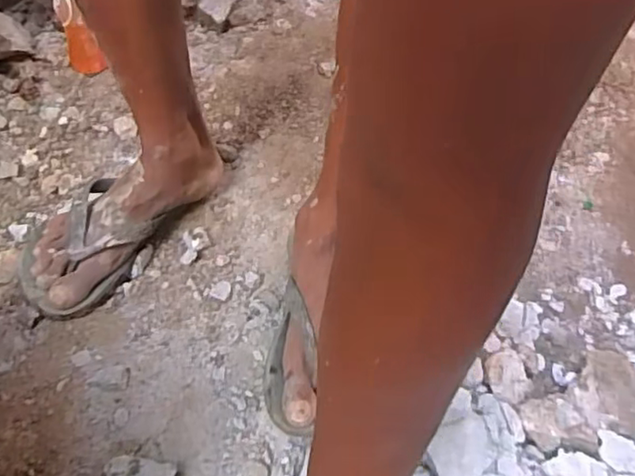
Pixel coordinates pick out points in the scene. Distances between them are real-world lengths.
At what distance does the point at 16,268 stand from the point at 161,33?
0.293 metres

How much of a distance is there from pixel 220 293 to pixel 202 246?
6.3 centimetres

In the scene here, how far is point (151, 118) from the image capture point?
2.031 feet

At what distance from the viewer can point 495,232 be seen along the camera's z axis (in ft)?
0.716

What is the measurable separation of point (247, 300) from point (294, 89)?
381 mm

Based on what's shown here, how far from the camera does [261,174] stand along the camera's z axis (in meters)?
0.822

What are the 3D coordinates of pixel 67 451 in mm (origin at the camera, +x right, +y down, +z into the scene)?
(-217, 181, 557)

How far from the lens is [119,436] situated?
0.574 meters

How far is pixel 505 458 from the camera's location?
0.631 metres

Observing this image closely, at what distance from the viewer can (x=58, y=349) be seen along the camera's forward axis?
2.018ft

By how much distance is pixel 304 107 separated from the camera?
92.2 centimetres

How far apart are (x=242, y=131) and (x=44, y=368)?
0.414m

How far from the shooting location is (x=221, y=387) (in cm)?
62.5

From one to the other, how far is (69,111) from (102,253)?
0.299 metres

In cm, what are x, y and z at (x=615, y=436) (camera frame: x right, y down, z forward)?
(29.1, 19.2, 65.3)

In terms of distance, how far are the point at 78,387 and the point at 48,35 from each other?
0.581 metres

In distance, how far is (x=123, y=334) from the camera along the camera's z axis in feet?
2.096

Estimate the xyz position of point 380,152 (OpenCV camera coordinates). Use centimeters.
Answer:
(2.3, -3.3, 23.6)
